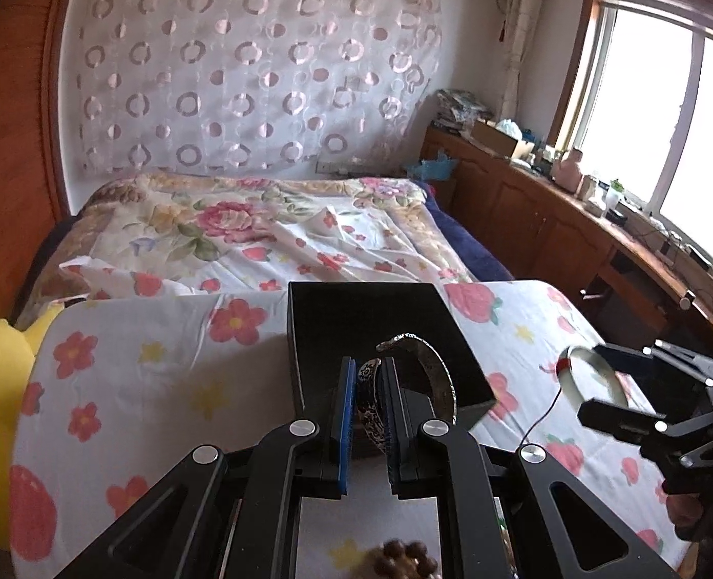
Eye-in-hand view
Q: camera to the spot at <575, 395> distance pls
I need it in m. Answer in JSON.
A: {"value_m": 0.138}
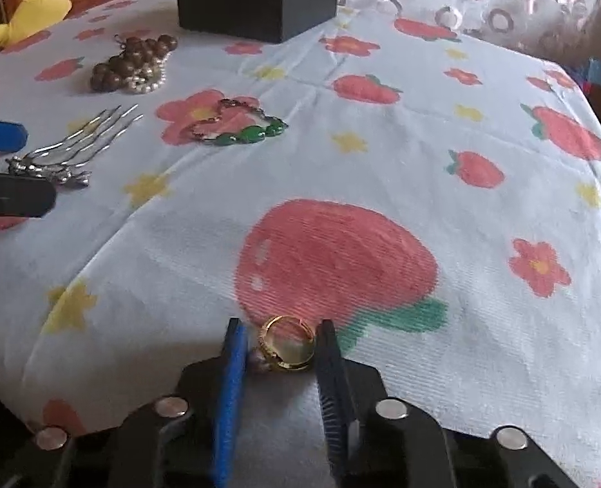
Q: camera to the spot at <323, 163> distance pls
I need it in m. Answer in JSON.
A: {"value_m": 0.202}
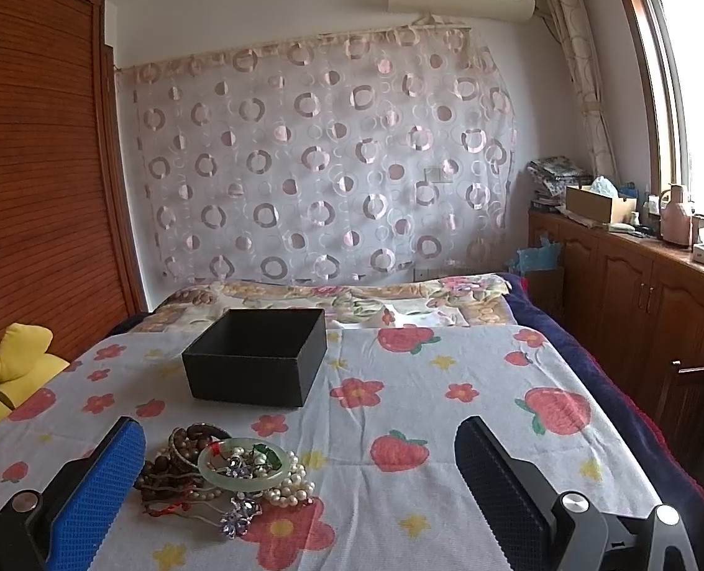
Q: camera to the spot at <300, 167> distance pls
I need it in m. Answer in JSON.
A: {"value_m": 2.115}
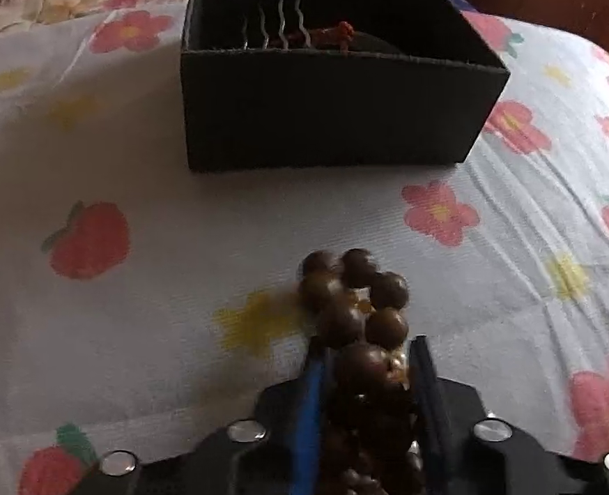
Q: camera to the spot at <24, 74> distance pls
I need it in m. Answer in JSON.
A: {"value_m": 0.207}
